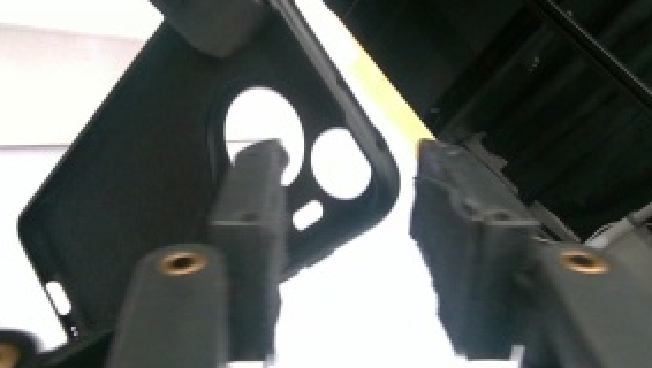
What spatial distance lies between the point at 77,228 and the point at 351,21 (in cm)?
154.3

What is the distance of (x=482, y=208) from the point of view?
0.081 meters

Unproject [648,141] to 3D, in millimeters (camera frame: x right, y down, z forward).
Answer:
(1158, -156, 1831)

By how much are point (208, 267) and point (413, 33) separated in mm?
1574

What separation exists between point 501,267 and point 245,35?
0.084m

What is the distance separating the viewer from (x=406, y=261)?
40.1 cm

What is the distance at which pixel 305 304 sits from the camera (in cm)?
32.1

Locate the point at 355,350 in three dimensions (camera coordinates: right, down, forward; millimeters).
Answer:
(18, 103, 319)

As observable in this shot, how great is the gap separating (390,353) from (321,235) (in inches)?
9.11

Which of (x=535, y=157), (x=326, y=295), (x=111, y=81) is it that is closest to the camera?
(x=111, y=81)

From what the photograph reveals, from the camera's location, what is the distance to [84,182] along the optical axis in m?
0.164

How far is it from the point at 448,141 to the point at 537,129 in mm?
600

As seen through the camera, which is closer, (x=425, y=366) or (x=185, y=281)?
(x=185, y=281)

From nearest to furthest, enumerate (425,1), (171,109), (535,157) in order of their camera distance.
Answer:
(171,109) → (425,1) → (535,157)

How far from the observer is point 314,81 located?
124 mm

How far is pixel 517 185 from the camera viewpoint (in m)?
2.150

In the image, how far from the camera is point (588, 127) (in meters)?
1.930

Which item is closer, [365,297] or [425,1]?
[365,297]

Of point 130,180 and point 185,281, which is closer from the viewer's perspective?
point 185,281

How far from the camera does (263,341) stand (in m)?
0.078

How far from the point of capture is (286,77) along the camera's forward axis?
127mm

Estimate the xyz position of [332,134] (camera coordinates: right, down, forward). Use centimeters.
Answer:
(0.2, -1.3, 12.6)

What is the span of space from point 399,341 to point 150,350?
1.014 feet
